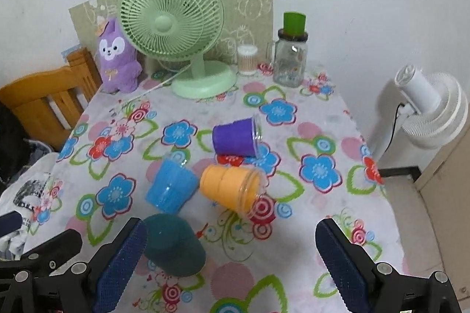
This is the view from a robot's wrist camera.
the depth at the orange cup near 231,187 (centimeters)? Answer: approx. 30.8 cm
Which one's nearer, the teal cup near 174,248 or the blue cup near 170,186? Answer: the teal cup
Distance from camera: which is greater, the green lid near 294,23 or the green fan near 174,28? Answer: the green lid
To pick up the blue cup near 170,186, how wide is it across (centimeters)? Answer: approx. 7.6 cm
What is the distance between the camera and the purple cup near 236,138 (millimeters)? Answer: approx. 378 mm
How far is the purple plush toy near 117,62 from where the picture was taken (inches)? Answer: approx. 20.7 in
